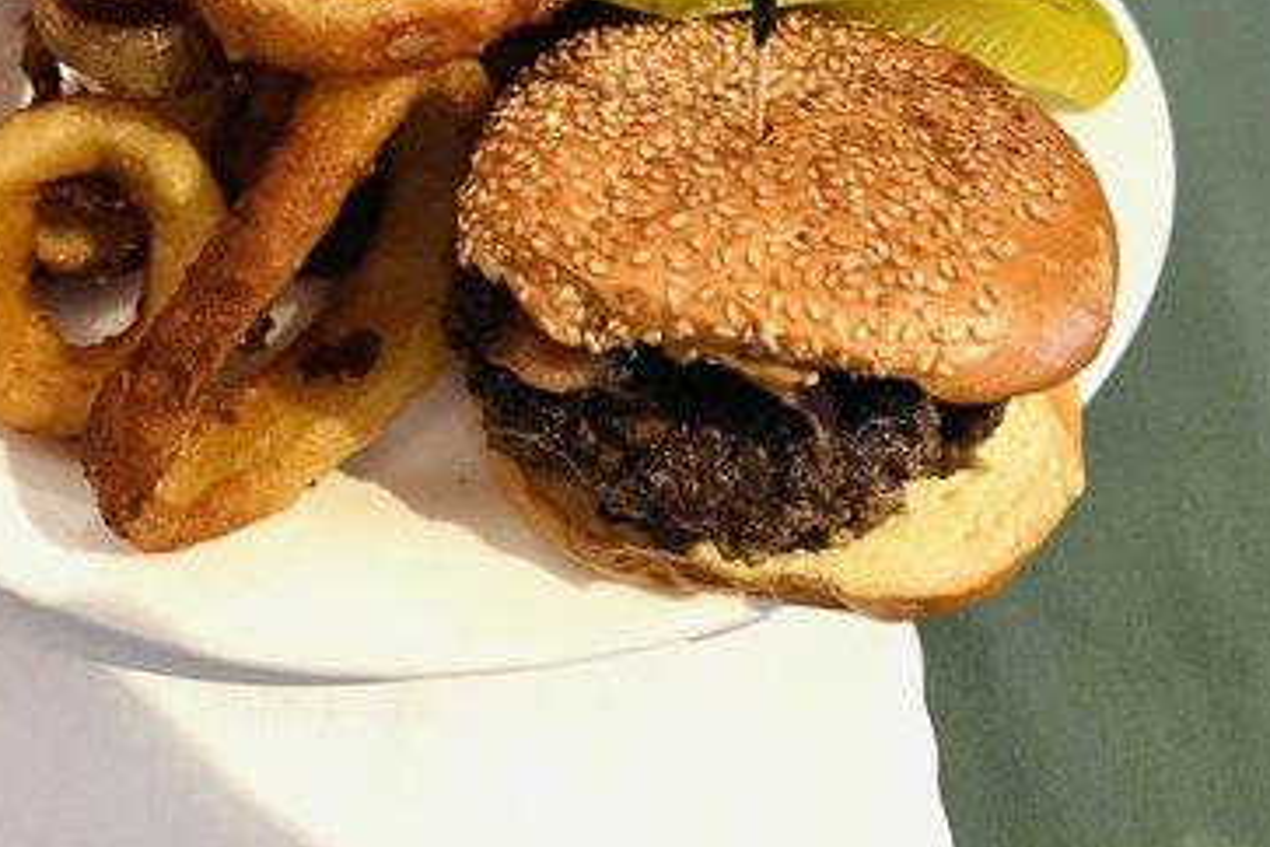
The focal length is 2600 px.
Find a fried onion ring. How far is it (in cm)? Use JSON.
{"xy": [334, 365], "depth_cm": 51.5}
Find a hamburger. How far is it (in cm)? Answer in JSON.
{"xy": [781, 309], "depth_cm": 47.5}
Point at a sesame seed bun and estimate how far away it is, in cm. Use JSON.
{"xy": [795, 211], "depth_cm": 48.9}
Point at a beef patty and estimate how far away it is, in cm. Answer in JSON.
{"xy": [725, 446], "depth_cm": 48.9}
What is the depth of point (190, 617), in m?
0.494
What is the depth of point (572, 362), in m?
0.490
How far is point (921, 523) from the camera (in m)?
0.512
